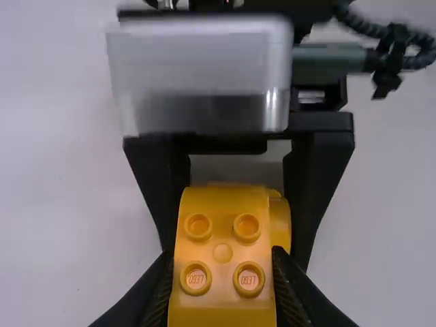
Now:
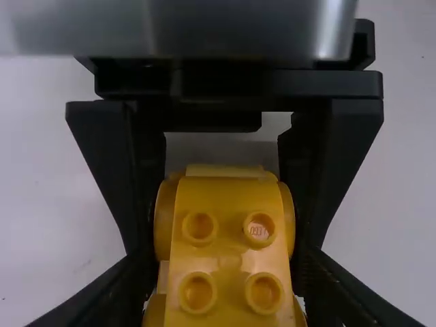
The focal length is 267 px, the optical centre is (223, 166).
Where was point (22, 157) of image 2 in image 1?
[83, 178]
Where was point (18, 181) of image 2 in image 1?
[81, 196]
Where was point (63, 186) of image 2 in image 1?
[115, 200]
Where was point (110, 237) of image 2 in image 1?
[152, 239]
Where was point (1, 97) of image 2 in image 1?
[66, 131]
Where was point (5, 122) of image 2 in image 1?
[70, 151]
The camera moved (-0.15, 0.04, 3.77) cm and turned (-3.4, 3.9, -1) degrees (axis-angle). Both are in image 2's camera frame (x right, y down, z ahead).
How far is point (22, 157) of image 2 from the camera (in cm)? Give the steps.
Same point in image 1: (83, 178)
Lens distortion: small
Corrected for the turn = (83, 178) rotated by (3.4, -3.9, 1) degrees = (59, 160)
Disparity in x = 59 - 22 = 37 px
Pixels from centre = 59 - 223 = -164 px
Depth = (focal length · move right - pixels from centre · move ahead) / disparity = (267 · (-0.15) - (-164) · 3.77) / 37 = (-40.05 - (-618.28)) / 37 = 578.23 / 37 = 15.6 cm
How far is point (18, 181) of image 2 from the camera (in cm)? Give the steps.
Same point in image 1: (81, 196)
Lens distortion: small
Corrected for the turn = (81, 196) rotated by (3.4, -3.9, 1) degrees = (57, 178)
Disparity in x = 57 - 18 = 39 px
Pixels from centre = 57 - 223 = -166 px
Depth = (focal length · move right - pixels from centre · move ahead) / disparity = (267 · (-0.15) - (-166) · 3.77) / 39 = (-40.05 - (-625.82)) / 39 = 585.77 / 39 = 15.0 cm
